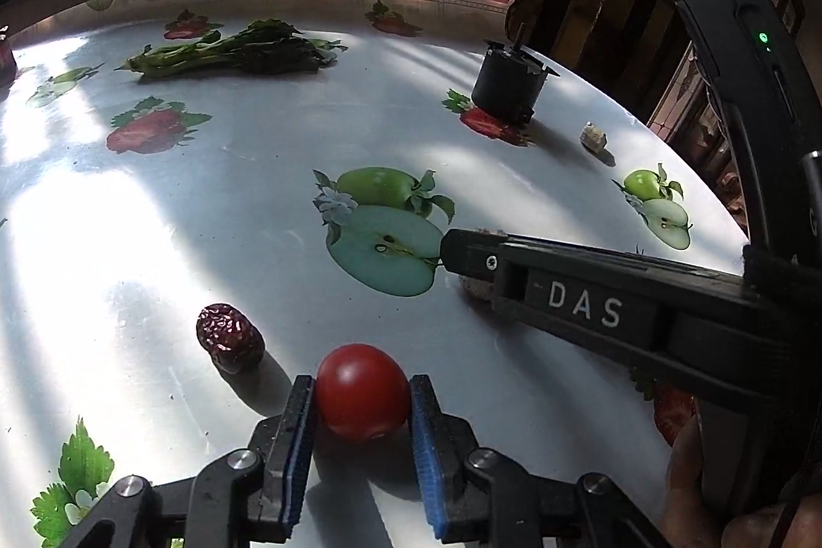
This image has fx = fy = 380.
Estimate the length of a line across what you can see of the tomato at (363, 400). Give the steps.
True size ≈ 3.0 cm
Edge pixels: (347, 344), (375, 438)
Size in the image = √((375 − 347)² + (438 − 344)²) = 98 px
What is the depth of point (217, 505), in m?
0.061
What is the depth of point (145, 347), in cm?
12.7
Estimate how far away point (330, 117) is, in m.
0.244
